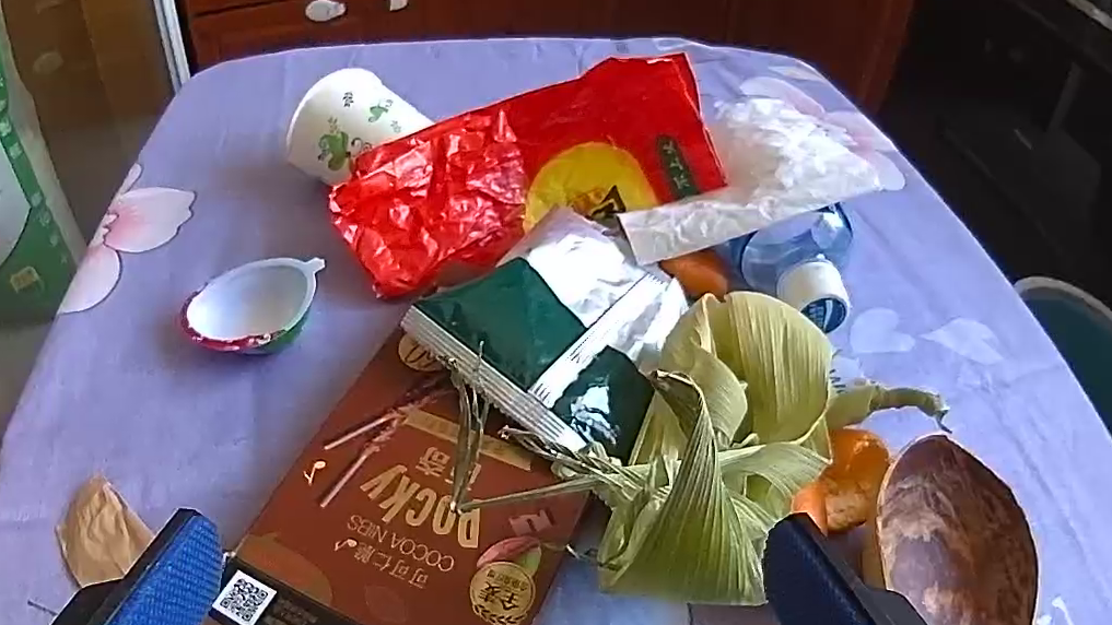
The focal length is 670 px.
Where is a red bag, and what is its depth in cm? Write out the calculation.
Position in the image: (430, 209)
Edge pixels: (344, 239), (698, 111)
Size in pixels = √((698 - 344)² + (239 - 111)²) = 376 px
Physical size ≈ 18.5 cm
Depth = focal length · physical size / size in pixels = 670 · 18.5 / 376 = 33.0 cm
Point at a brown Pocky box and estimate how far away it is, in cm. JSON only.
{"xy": [394, 599], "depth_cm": 19.9}
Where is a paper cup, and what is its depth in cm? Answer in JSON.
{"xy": [344, 116], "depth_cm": 34.7}
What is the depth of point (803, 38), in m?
1.167
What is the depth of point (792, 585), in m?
0.096
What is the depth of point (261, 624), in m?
0.190
